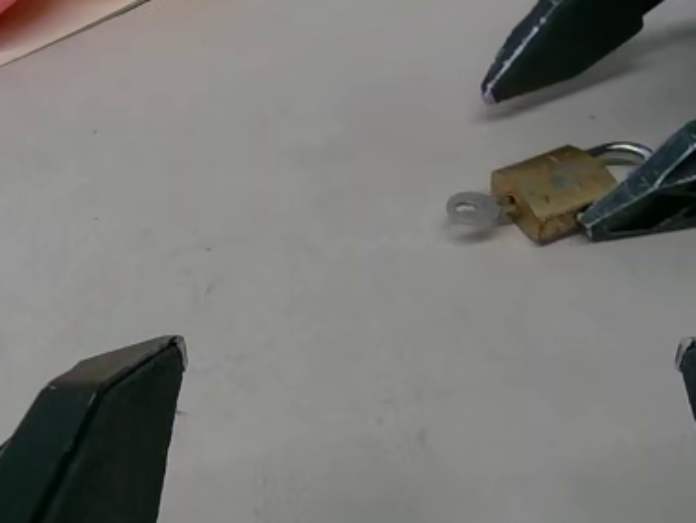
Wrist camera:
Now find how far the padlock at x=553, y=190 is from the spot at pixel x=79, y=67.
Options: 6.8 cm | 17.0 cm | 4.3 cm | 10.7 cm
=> 17.0 cm
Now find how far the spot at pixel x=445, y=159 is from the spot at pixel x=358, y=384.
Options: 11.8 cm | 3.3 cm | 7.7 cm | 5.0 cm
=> 7.7 cm
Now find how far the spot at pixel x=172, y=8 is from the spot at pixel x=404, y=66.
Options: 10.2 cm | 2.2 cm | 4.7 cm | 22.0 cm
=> 10.2 cm
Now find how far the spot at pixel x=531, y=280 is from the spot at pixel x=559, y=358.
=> 2.3 cm
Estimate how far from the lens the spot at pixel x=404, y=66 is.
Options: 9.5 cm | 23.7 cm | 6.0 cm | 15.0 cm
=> 23.7 cm
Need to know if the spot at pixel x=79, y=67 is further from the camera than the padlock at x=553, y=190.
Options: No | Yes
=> Yes
